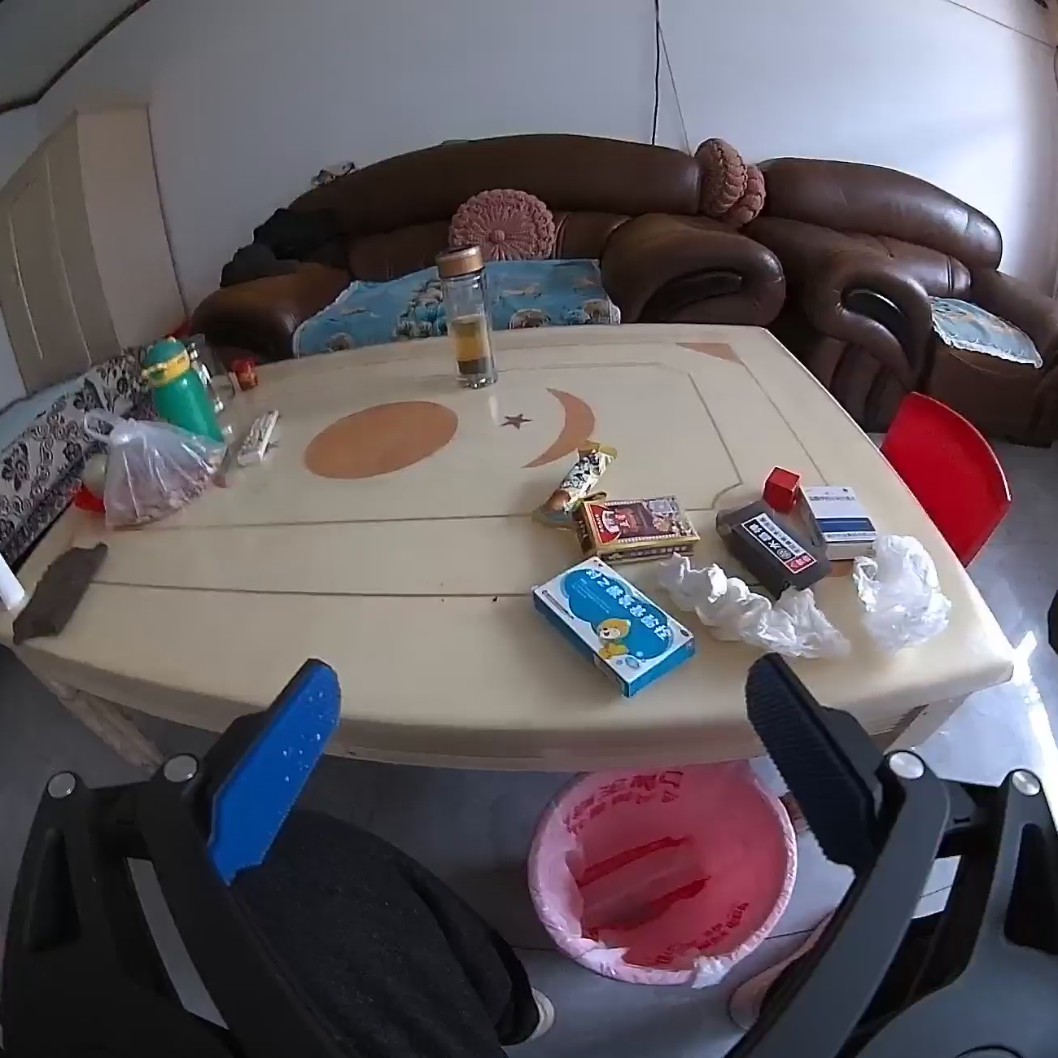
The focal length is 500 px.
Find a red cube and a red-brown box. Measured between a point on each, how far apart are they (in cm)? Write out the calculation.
Red cube: pixel (781, 486), depth ~ 43.1 cm
Red-brown box: pixel (639, 529), depth ~ 41.0 cm
Offset across the image ~ 14.9 cm
Depth offset = 43.1 - 41.0 = 2.1 cm
Straight-line distance = sqrt(offset across the image**2 + depth offset**2) = sqrt(14.9**2 + 2.1**2) = 15.0 cm
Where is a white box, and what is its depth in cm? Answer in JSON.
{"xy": [838, 517], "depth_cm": 40.2}
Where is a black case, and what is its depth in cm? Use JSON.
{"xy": [773, 541], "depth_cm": 38.0}
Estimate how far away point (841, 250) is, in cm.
108.4
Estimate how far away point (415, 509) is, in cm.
49.0
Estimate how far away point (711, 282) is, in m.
1.147
